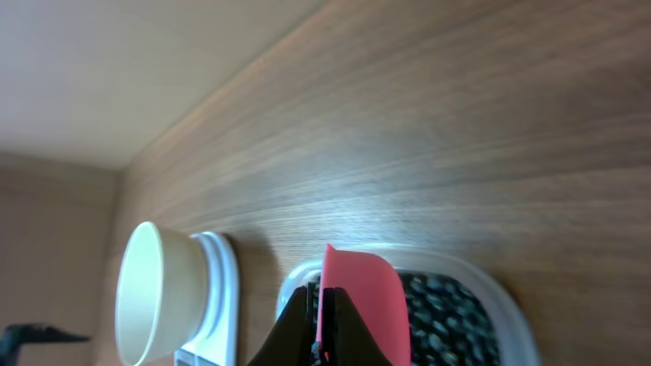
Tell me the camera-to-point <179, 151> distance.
~66.5 cm.
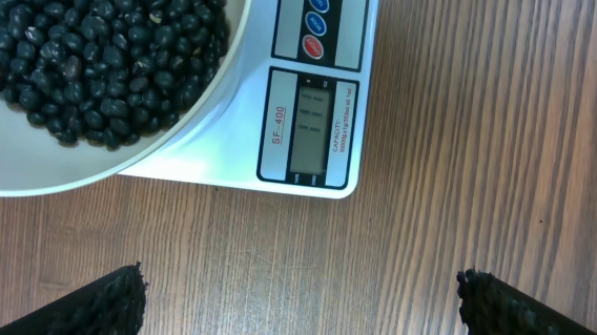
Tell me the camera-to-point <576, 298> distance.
~22.5 cm.
